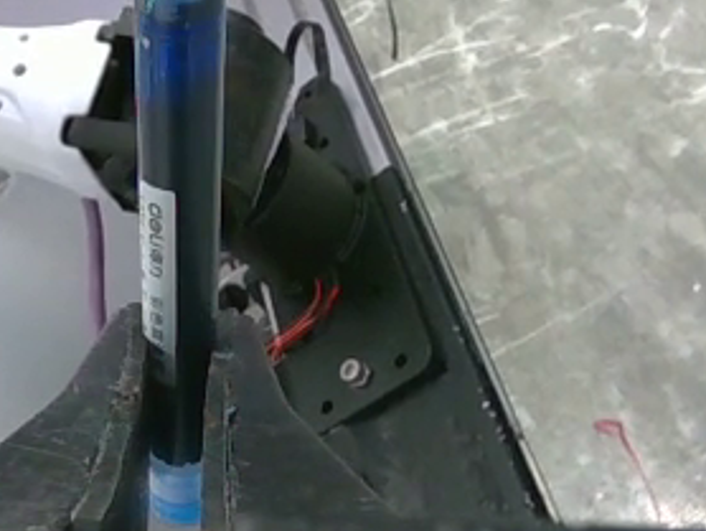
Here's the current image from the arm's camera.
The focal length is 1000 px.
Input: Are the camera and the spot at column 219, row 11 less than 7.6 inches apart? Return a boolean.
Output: True
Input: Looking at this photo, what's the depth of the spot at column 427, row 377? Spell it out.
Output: Seventeen inches.
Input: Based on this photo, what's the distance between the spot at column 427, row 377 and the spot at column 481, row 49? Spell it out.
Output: Seven inches.
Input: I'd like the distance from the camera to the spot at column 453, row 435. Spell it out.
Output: Sixteen inches.
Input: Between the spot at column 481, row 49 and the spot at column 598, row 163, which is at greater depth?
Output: The spot at column 481, row 49.
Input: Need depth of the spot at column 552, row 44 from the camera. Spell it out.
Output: Eighteen inches.
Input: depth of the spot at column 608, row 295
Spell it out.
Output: Sixteen inches.
